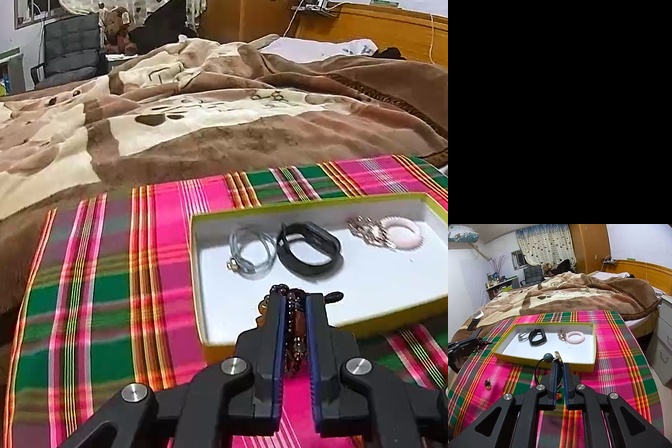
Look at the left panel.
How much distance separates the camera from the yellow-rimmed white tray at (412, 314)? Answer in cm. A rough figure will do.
22 cm.
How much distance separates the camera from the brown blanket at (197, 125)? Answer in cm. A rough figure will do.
74 cm.
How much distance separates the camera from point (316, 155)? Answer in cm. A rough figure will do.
63 cm.
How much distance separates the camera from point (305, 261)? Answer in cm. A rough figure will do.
30 cm.
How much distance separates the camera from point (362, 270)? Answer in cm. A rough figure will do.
29 cm.
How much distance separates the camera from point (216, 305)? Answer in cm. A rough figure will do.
27 cm.
